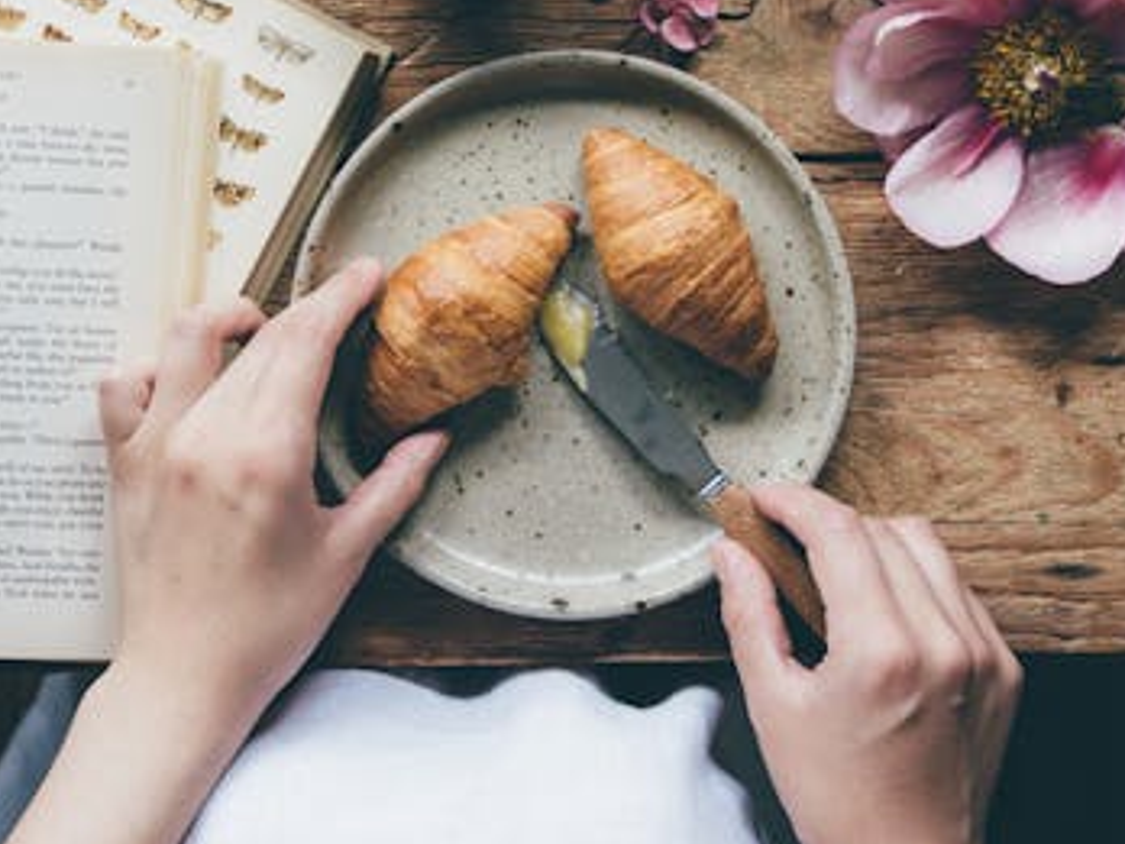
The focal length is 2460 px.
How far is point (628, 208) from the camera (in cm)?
86.5
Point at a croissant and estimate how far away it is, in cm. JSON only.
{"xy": [677, 253], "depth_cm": 85.4}
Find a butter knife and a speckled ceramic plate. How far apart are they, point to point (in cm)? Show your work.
Butter knife: pixel (664, 431), depth ≈ 88.2 cm
Speckled ceramic plate: pixel (541, 434), depth ≈ 90.0 cm
Offset in the image plane ≈ 4.4 cm
Depth offset = 90.0 - 88.2 = 1.8 cm
Total distance = sqrt(offset in the image plane^2 + depth offset^2) = sqrt(4.4^2 + 1.8^2) = 4.8 cm
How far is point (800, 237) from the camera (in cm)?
89.4
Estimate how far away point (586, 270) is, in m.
0.90
